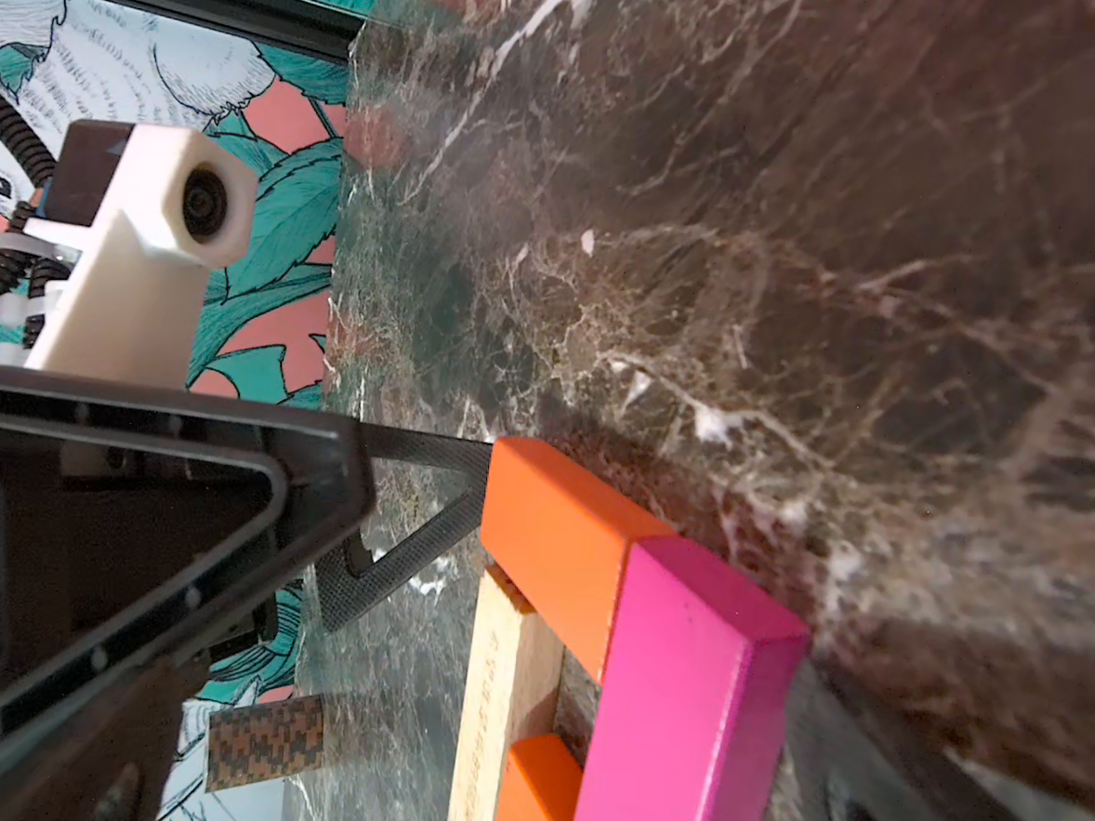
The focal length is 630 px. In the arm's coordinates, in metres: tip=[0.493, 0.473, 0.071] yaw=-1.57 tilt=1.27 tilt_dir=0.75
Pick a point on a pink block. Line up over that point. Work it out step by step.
Pink block: pixel (705, 642)
Where the gripper would land: (656, 677)
Offset right in the image ≈ 0.012 m
Offset up in the image ≈ 0.007 m
Image right, in the arm's axes = (cos(yaw), sin(yaw)) = (cos(-1.57), sin(-1.57)) = (0.001, -1.000)
Image up, in the arm's axes = (-sin(yaw), cos(yaw)) = (1.000, 0.001)
Move = offset right * image right + offset up * image up = 0.012 * (0.001, -1.000) + 0.007 * (1.000, 0.001) = (0.007, -0.012) m
Goal = tip + move = (0.493, 0.473) + (0.007, -0.012) = (0.500, 0.461) m
Distance to move = sqrt(0.007^2 + (-0.012)^2) = 0.014 m
Lined up before the move (within 0.02 m)? 0.014 < 0.02, so yes
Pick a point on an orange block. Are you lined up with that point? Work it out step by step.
Orange block: pixel (563, 531)
Where the gripper would land: (656, 677)
Offset right in the image ≈ -0.027 m
Offset up in the image ≈ 0.023 m
Image right, in the arm's axes = (cos(yaw), sin(yaw)) = (cos(-1.57), sin(-1.57)) = (0.001, -1.000)
Image up, in the arm's axes = (-sin(yaw), cos(yaw)) = (1.000, 0.001)
Move = offset right * image right + offset up * image up = -0.027 * (0.001, -1.000) + 0.023 * (1.000, 0.001) = (0.023, 0.027) m
Goal = tip + move = (0.493, 0.473) + (0.023, 0.027) = (0.516, 0.500) m
Distance to move = sqrt(0.023^2 + 0.027^2) = 0.035 m
Lined up (within 0.02 m)? 0.035 >= 0.02, so no
